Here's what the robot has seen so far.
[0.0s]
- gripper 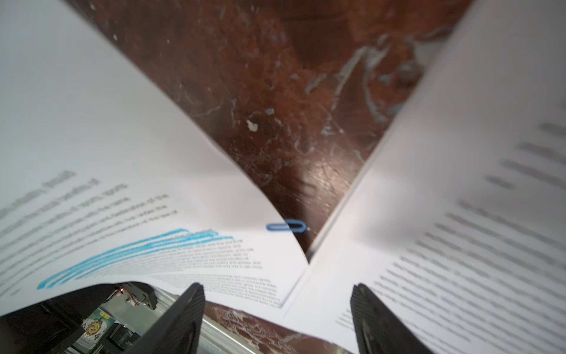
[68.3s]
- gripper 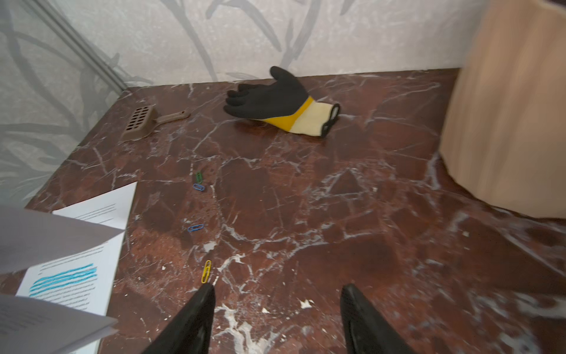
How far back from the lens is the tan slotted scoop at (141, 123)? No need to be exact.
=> roughly 49 cm
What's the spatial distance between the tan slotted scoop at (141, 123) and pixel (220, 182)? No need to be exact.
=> roughly 30 cm
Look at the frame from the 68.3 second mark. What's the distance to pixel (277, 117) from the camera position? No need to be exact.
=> roughly 36 cm
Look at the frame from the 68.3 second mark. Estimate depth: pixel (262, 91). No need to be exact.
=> roughly 40 cm
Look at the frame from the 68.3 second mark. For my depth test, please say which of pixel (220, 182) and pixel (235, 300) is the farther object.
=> pixel (220, 182)
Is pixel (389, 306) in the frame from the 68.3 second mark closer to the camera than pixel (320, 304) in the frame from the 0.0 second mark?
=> no
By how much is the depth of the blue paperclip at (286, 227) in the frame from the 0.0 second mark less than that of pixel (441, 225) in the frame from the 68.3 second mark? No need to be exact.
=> 11 cm
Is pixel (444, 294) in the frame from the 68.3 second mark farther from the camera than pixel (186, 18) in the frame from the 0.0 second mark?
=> yes
